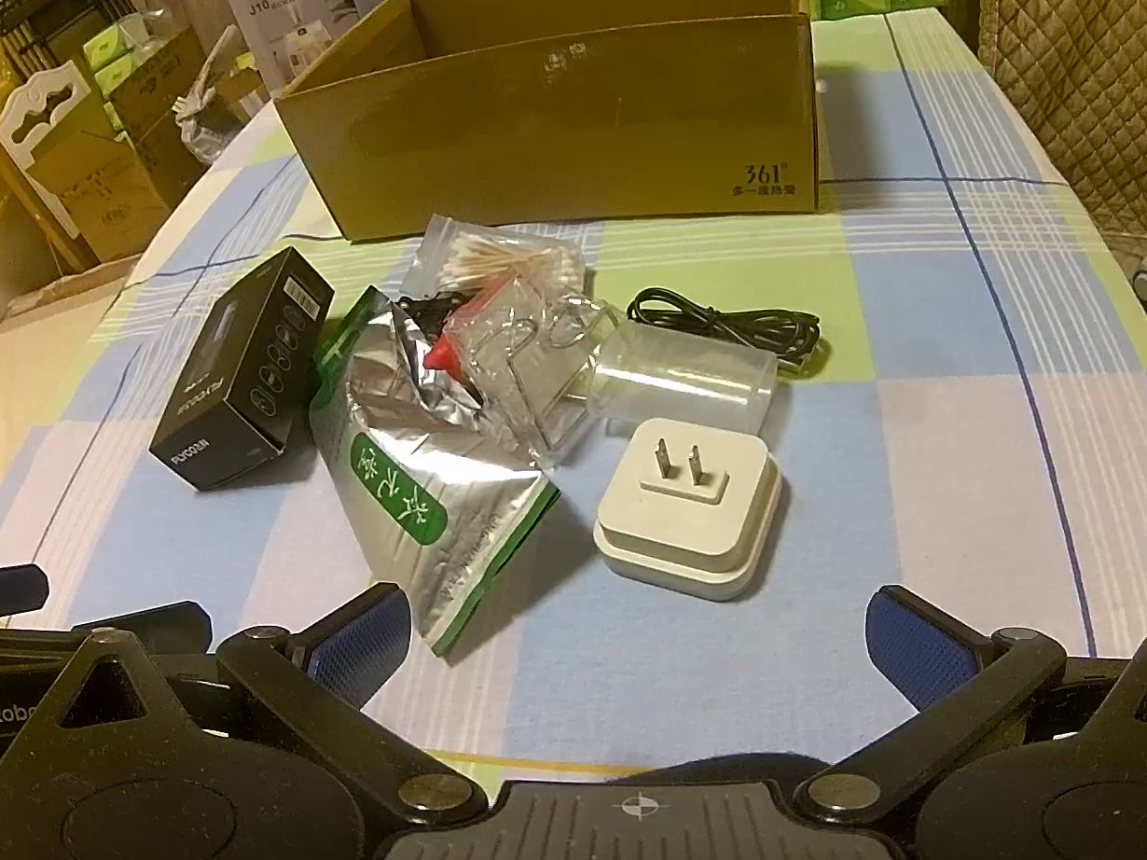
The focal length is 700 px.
Query: Answer true or false: the cardboard box seen at (642, 76) would be the shorter one if set beside the square white plug adapter.
Result: false
Query: Claim one: the cardboard box seen at (642, 76) is bigger than the square white plug adapter. Claim two: the square white plug adapter is bigger than the cardboard box seen at (642, 76). Which claim is true, claim one or claim two?
Result: claim one
Query: A caption banner slides in from one edge of the photo. From which edge, bottom or top, must it come to cover the square white plug adapter before the frosted plastic cylinder seen at (653, 370)?
Result: bottom
